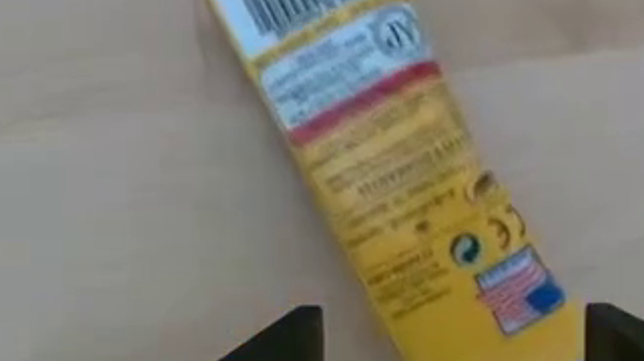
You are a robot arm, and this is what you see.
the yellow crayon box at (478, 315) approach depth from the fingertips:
1.7 cm
